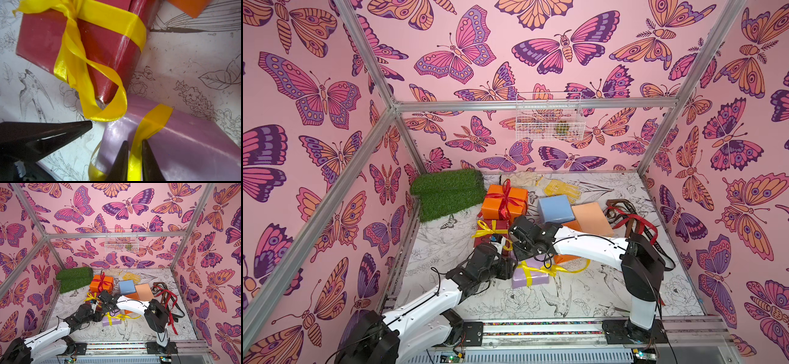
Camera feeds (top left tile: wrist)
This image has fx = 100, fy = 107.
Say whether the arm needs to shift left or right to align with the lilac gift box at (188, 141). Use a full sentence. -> In this image, the lilac gift box at (188, 141) sits on the gripper's right.
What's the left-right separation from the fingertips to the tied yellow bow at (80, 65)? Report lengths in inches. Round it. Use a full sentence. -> I need to move sideways to line up with the tied yellow bow at (80, 65), and the move is 2 in to the left.
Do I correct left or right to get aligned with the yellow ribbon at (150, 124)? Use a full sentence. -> With the gripper as reference, the yellow ribbon at (150, 124) sits to the right.
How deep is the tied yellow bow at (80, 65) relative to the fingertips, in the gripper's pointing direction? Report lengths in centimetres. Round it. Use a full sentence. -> The approach depth from the fingertips to the tied yellow bow at (80, 65) is about 3 cm.
